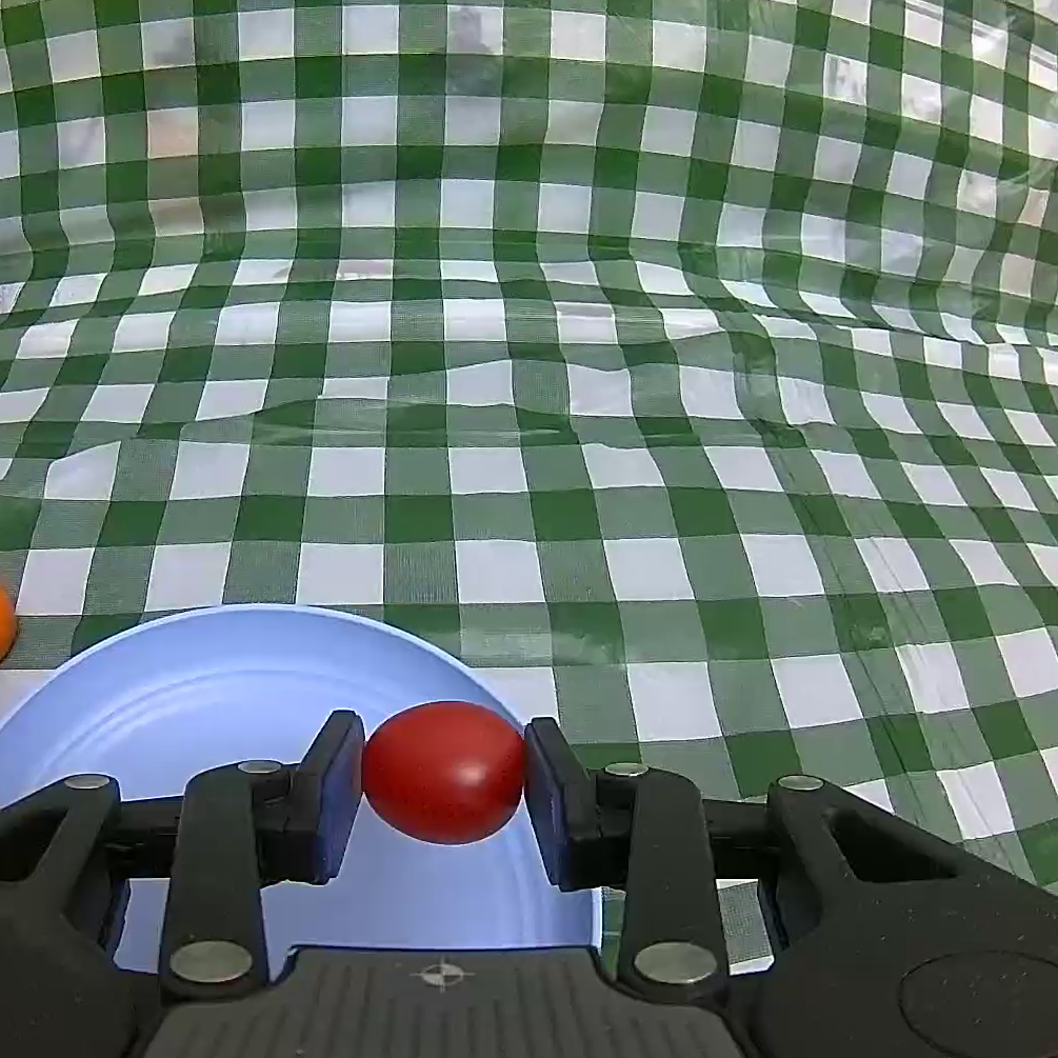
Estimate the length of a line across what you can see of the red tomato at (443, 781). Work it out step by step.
True size ≈ 2.6 cm
Edges: (443, 702), (443, 842)
Size in the image = 842 - 702 = 140 px
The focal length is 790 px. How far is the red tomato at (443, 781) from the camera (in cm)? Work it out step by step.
Distance = focal length · true size / size in the image = 790 · 2.6 / 140 = 14.7 cm
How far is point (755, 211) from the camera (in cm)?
45.6
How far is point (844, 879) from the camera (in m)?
0.065
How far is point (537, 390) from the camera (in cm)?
38.0
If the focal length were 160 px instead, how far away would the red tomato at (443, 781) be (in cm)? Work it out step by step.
Distance = focal length · true size / size in the image = 160 · 2.6 / 140 = 3.0 cm
